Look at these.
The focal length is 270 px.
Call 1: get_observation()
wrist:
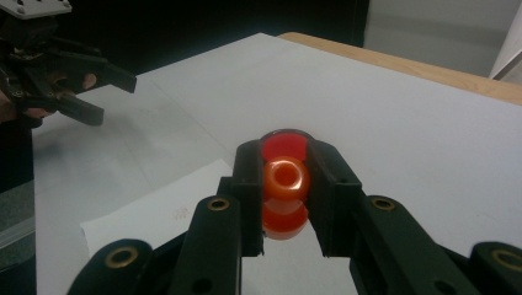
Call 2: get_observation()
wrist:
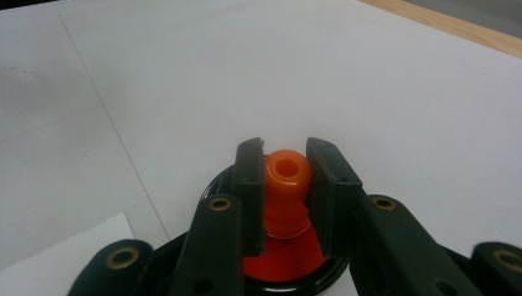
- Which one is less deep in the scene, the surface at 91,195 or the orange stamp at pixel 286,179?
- The orange stamp at pixel 286,179
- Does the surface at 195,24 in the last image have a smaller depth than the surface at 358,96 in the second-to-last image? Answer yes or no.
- Yes
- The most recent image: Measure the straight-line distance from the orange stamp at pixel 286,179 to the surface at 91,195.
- 4.2 inches
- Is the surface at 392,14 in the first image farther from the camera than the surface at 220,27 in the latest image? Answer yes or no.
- Yes
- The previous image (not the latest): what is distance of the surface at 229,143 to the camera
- 12.8 inches
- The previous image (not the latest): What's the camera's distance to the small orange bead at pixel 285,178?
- 3.8 inches
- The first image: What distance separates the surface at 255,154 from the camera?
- 3.8 inches
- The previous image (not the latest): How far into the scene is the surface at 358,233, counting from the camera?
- 2.8 inches
